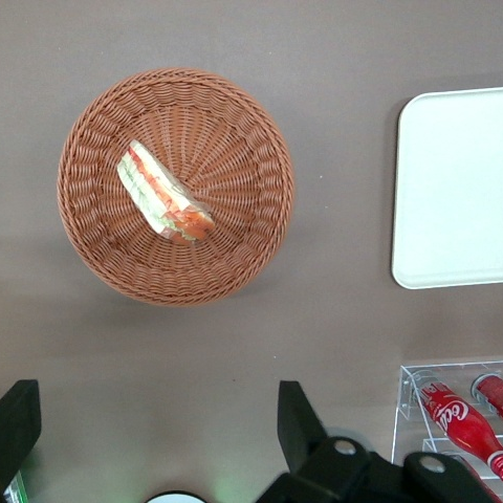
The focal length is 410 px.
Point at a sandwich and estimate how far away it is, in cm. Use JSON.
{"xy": [165, 194], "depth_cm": 45.9}
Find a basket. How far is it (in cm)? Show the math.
Position in the image: (252, 135)
Endpoints: (175, 68), (175, 305)
Size in pixels = 305 - 68 = 237 px
Physical size ~ 29.1 cm
Distance from the camera = focal length * physical size / size in pixels = 410 * 29.1 / 237 = 50.3 cm
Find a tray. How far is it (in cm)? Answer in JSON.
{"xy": [463, 190], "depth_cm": 55.6}
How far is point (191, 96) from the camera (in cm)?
50.1
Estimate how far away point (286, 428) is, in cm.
13.4
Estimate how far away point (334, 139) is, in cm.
54.2
